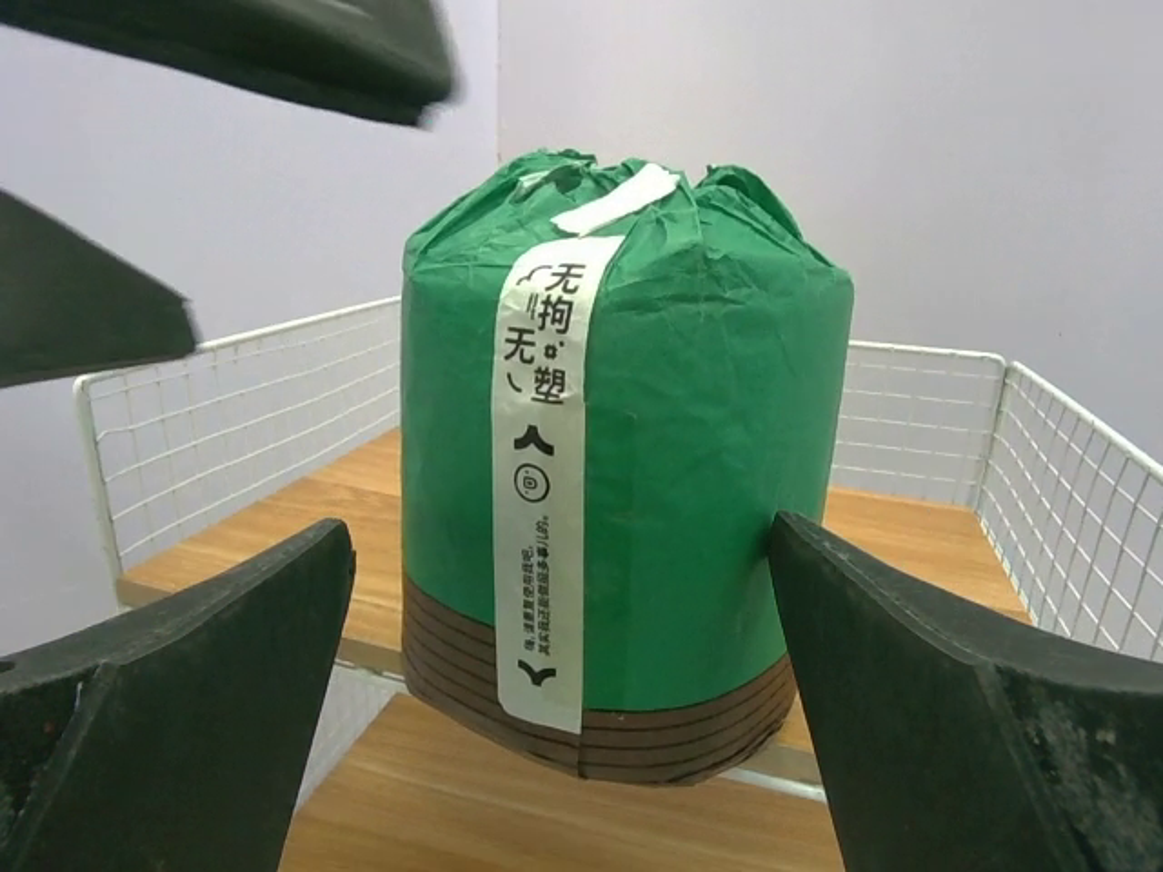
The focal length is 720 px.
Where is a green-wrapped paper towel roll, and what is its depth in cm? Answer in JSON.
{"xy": [627, 331], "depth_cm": 12.3}
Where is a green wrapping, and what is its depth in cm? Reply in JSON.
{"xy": [720, 318], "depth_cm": 12.5}
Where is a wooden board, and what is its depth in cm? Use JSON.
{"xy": [426, 798], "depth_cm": 35.7}
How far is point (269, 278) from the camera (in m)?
0.466
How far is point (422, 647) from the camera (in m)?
0.168
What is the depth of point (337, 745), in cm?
37.9
